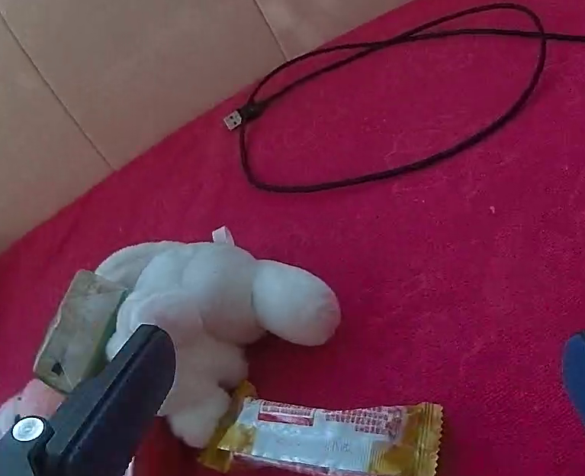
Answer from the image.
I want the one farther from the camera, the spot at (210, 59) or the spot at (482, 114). the spot at (210, 59)
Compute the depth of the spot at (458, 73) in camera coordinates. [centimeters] 27.0cm
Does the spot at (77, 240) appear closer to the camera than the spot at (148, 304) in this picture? nope
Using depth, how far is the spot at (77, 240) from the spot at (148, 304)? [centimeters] 24.9cm
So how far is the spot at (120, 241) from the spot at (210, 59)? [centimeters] 17.3cm
